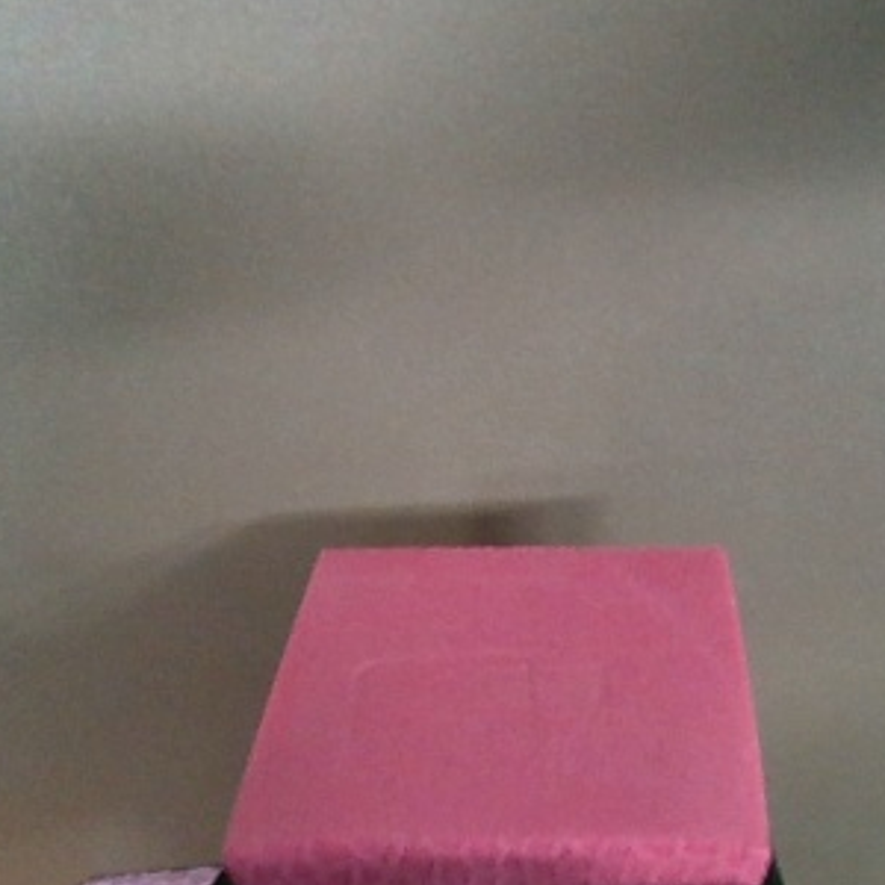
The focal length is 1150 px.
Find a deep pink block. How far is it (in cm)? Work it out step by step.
Pixel: (500, 827)
Edges: (225, 851), (768, 851)
Size in pixels = 768 - 225 = 543 px
Physical size: about 5.9 cm
Distance from the camera = focal length * physical size / size in pixels = 1150 * 5.9 / 543 = 12.5 cm
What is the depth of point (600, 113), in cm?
18.2
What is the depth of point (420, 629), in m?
0.154
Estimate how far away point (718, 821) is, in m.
0.126
